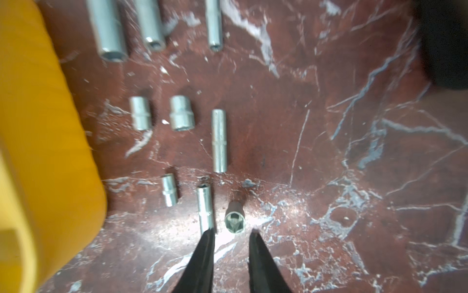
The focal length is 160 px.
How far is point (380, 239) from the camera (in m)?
0.14
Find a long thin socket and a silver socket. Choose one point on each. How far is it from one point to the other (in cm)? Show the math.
Long thin socket: pixel (218, 114), depth ≈ 12.8 cm
Silver socket: pixel (104, 17), depth ≈ 12.2 cm
Difference across the image ≈ 10.7 cm
Depth difference = 12.8 − 12.2 = 0.6 cm
Total distance = √(difference across the image² + depth difference²) = √(10.7² + 0.6²) = 10.7 cm
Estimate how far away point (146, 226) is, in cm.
15.3
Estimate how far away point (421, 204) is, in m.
0.13
